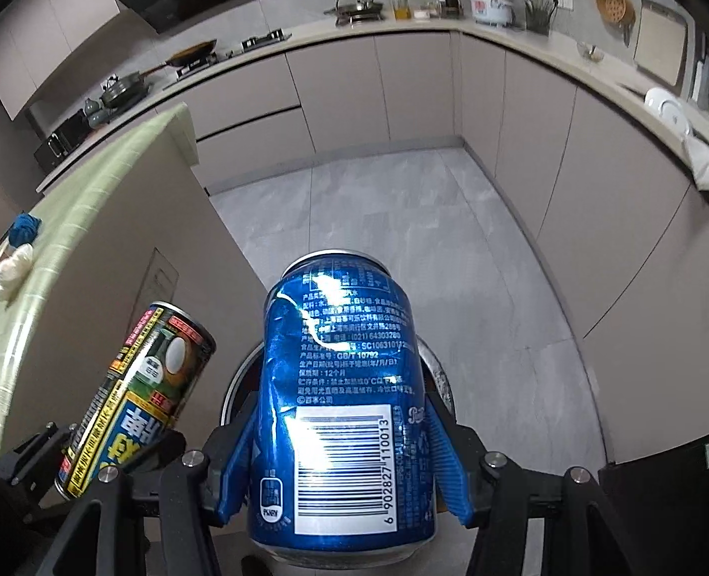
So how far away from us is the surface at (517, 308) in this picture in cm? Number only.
101.5
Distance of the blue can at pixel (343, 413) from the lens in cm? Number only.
8.3
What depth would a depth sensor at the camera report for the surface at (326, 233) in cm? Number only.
137.6
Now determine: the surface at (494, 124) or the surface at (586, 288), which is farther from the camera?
surface at (494, 124)
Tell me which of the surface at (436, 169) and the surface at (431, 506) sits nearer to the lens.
surface at (431, 506)
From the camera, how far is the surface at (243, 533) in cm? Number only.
69.5
